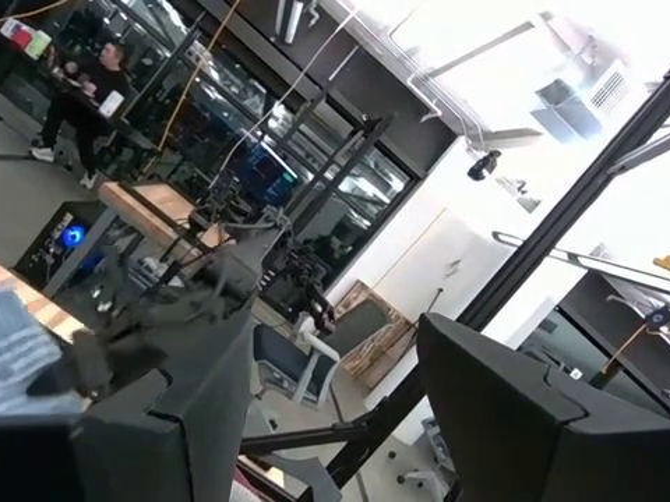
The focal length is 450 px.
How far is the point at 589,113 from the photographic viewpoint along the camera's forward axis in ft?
8.645

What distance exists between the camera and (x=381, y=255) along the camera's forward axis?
4.680 metres

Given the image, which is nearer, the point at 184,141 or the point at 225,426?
the point at 225,426

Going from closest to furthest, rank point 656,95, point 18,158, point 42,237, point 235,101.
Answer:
point 656,95 < point 42,237 < point 18,158 < point 235,101

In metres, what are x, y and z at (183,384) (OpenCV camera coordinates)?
(-0.023, 0.020, 0.067)

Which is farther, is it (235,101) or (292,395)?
(235,101)

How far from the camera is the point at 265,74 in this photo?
4.398 metres

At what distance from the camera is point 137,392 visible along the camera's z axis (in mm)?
64

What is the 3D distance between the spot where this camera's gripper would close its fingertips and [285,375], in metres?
2.430

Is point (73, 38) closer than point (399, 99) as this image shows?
Yes

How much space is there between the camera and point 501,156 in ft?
15.273

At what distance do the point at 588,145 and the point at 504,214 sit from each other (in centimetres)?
180.2

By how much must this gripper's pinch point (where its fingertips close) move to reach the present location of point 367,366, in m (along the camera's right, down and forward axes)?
(0.318, 1.138, 4.473)

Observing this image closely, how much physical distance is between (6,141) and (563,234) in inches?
177.24

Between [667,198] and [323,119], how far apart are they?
2.955 metres

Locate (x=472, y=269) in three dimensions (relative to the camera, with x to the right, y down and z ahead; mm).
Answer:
(1357, 188, 4631)

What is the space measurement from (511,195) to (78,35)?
4403 mm

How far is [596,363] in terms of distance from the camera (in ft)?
15.294

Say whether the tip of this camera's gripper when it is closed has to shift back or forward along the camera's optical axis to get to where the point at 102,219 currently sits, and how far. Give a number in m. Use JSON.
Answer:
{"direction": "forward", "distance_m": 1.744}

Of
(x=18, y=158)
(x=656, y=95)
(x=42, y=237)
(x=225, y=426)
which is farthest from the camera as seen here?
(x=18, y=158)

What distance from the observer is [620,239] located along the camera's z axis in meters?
3.435

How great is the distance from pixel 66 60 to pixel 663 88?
4385 millimetres

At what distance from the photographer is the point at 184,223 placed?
208.8cm

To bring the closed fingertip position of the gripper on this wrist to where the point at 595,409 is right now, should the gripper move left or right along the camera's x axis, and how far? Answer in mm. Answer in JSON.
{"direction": "right", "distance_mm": 35}

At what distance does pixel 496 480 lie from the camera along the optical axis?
75 millimetres

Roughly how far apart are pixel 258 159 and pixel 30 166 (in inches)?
80.90

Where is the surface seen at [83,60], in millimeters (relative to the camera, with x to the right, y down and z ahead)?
(-2219, -1680, 3805)
